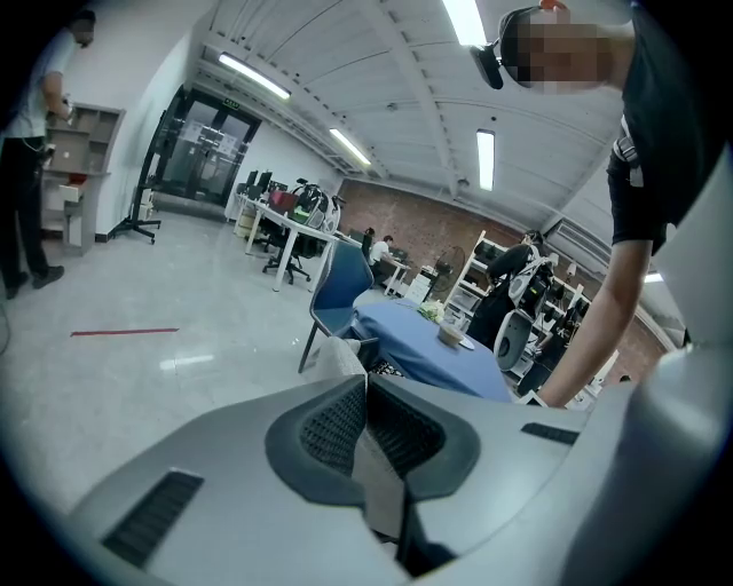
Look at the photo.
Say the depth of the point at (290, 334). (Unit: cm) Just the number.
131.2
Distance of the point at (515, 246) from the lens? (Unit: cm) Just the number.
116.3
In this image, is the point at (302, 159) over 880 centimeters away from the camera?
no
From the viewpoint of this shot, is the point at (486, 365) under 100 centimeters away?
yes
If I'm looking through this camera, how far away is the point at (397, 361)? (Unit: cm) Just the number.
51.6
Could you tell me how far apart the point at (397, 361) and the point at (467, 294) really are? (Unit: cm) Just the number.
295.7
